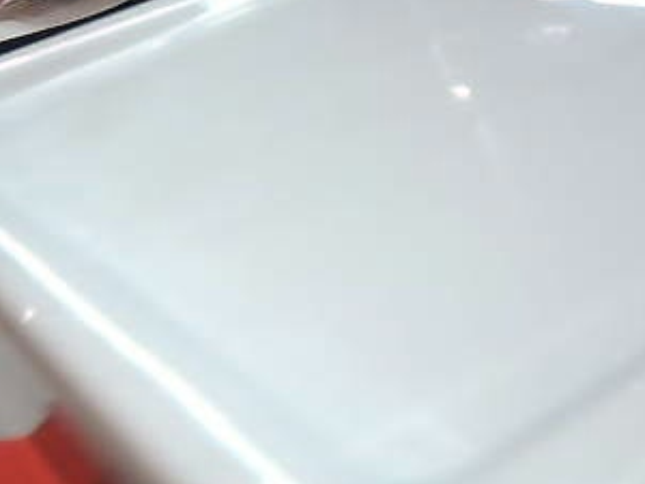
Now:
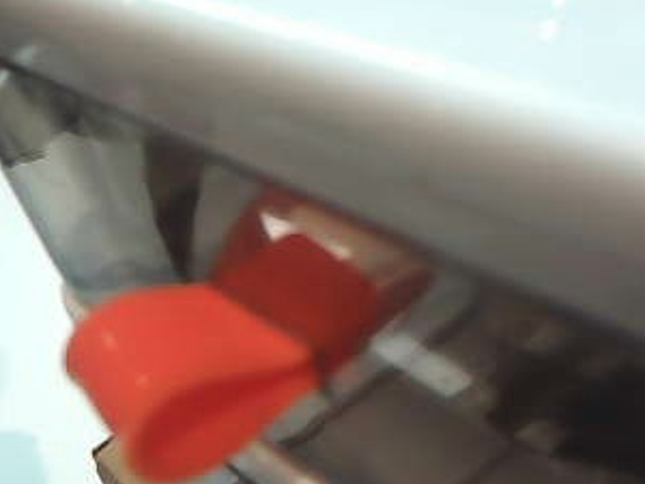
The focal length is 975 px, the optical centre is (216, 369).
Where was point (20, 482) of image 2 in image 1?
out of view
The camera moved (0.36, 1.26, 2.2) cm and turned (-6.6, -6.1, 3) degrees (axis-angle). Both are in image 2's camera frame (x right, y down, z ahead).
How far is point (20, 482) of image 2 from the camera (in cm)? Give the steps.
In image 1: out of view, so can't triangulate
Depth by eye ≈ 41.0 cm
